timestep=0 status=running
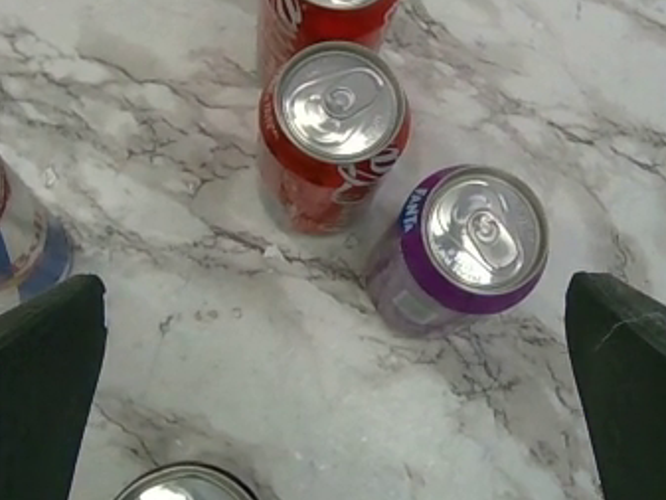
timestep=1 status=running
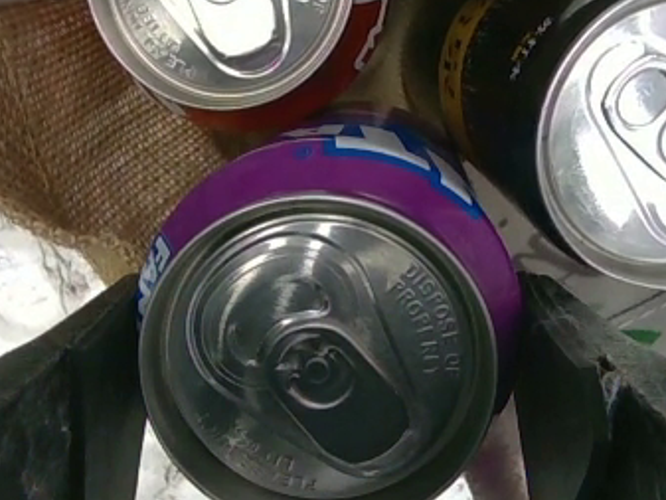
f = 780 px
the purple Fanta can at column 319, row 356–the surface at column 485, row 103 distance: 6.8cm
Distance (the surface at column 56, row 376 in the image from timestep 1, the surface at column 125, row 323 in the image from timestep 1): 2.5cm
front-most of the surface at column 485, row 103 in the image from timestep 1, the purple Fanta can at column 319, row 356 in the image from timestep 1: the purple Fanta can at column 319, row 356 in the image from timestep 1
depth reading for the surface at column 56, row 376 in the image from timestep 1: 9.8cm
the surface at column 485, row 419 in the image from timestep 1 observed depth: 11.8cm
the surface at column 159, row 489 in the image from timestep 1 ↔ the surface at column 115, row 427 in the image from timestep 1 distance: 23.4cm
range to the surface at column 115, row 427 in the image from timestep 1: 11.8cm
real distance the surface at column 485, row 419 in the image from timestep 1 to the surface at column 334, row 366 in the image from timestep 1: 2.4cm
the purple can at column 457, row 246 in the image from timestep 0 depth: 31.3cm
